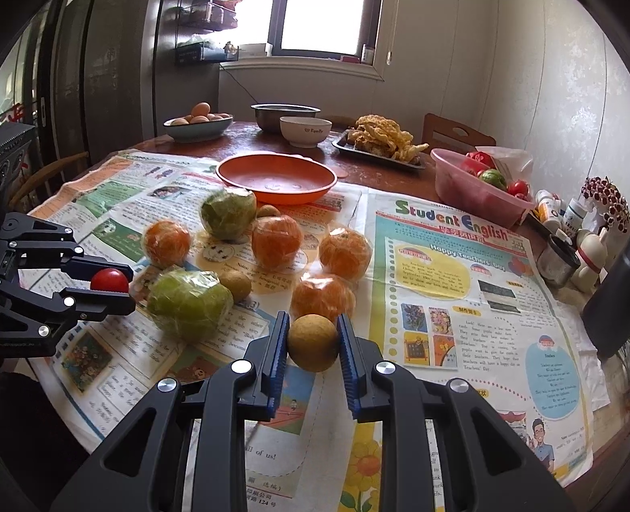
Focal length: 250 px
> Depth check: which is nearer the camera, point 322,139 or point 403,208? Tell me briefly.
The nearer to the camera, of point 322,139 and point 403,208, is point 403,208.
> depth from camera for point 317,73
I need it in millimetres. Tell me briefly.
The distance from the camera to point 317,73 is 1058 millimeters.
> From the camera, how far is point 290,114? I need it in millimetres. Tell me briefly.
The camera sees point 290,114 at a depth of 525 millimeters.
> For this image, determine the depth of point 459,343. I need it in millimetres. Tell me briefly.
The camera sees point 459,343 at a depth of 154 millimeters.
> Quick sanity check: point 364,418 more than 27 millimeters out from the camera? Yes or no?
Yes
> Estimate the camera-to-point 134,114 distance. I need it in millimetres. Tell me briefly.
Point 134,114 has a depth from the camera of 649 millimeters.
